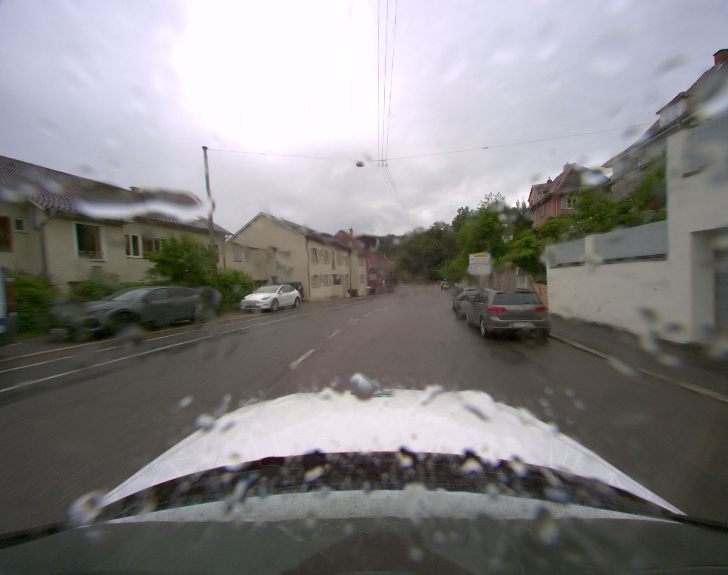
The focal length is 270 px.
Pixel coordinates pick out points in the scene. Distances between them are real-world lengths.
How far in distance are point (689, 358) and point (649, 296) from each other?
2643 mm

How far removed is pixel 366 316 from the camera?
13328 millimetres

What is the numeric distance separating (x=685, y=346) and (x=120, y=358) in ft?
38.7

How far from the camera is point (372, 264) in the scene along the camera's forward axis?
5453cm

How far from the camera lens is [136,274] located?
1628 centimetres

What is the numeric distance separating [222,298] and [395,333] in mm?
12260

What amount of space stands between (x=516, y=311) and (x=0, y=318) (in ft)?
37.3

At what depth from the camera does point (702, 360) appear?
485 centimetres

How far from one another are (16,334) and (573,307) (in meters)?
15.7

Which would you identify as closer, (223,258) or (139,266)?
(139,266)

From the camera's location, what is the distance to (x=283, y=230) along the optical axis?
28.1 meters

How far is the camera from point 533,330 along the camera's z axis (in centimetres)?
736

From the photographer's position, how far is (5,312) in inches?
213

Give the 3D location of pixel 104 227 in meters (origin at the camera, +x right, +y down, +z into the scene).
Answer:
(-13.37, -2.90, 13.73)

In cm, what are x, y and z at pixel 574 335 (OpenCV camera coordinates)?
(547, 130, 725)

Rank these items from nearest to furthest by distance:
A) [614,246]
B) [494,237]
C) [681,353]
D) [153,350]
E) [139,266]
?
[681,353] < [153,350] < [614,246] < [139,266] < [494,237]

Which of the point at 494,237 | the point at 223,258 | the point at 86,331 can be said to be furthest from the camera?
the point at 494,237

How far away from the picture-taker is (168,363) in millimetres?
5354

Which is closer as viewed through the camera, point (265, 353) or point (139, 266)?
point (265, 353)

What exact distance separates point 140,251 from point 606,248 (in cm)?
2279

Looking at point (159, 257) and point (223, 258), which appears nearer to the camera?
point (159, 257)

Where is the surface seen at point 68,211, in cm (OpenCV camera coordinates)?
(-1335, -324, 1208)

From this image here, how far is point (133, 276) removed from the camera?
16.1 metres
